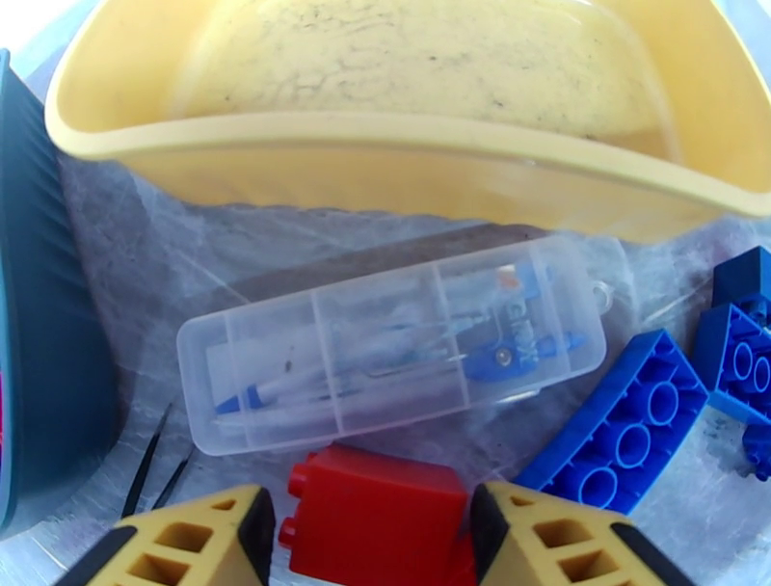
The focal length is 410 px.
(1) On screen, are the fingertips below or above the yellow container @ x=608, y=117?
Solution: below
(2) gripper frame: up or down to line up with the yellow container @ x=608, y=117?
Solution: up
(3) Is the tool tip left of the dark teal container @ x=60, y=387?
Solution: no
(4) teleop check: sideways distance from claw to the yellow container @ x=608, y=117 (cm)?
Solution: right by 9.4 centimetres
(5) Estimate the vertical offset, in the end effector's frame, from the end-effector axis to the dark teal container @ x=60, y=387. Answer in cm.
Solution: up by 2.3 centimetres
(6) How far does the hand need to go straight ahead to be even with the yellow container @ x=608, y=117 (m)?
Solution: roughly 0.092 metres
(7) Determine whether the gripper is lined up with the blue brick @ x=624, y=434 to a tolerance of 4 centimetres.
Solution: no
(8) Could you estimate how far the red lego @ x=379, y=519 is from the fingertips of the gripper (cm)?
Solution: roughly 0.6 centimetres
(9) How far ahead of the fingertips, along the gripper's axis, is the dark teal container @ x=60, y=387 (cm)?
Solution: roughly 0.8 centimetres
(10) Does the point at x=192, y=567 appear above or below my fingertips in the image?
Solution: below
